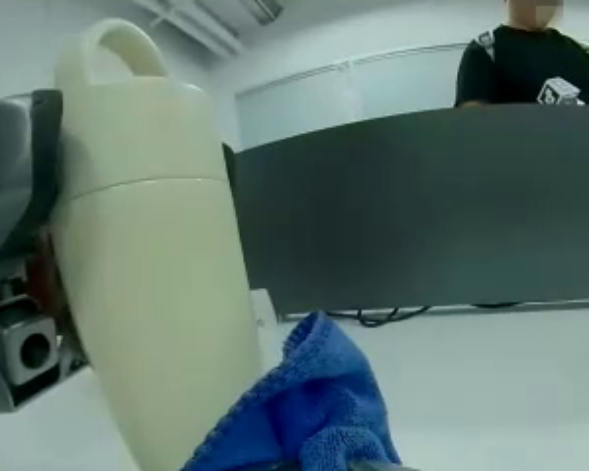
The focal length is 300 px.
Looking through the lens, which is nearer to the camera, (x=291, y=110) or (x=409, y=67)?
(x=409, y=67)

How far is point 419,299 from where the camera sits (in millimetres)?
368

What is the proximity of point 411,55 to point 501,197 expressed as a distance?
8.591ft

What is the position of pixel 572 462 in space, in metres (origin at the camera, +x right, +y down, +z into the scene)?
(0.165, 0.120, 0.095)

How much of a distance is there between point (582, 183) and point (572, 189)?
16 millimetres

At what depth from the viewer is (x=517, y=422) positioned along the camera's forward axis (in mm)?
143

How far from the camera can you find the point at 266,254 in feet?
1.440

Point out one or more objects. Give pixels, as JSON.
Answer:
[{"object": "cloth", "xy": [307, 448]}, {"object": "drink container", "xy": [152, 271]}]

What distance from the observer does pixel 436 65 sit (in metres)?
2.283

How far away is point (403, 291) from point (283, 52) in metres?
2.975

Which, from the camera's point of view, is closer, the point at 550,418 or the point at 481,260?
the point at 550,418

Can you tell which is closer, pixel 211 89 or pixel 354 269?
pixel 354 269

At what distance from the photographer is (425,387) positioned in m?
0.213

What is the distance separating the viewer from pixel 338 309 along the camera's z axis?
16.19 inches

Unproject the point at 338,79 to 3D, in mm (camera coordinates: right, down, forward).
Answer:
(362, -1390, 2596)

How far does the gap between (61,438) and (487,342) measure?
1.616 feet

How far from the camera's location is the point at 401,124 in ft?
1.162

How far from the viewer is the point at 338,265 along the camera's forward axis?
15.89 inches
